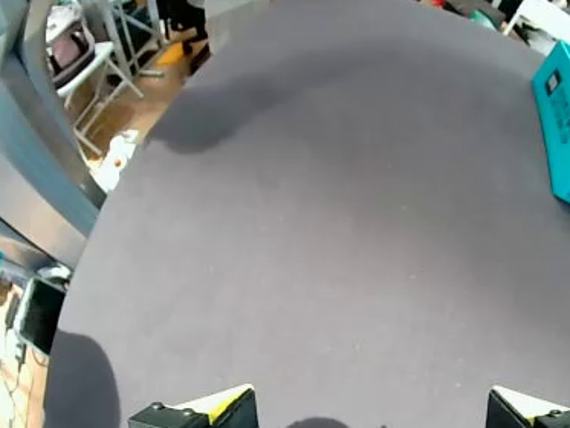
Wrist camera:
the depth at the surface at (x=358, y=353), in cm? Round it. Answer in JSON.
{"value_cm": 30}
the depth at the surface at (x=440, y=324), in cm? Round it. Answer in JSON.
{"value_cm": 30}
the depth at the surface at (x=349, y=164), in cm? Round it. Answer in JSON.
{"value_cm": 42}
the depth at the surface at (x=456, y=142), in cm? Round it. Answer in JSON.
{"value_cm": 43}
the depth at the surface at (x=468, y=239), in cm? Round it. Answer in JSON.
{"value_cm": 35}
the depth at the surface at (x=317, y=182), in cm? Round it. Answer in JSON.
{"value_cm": 40}
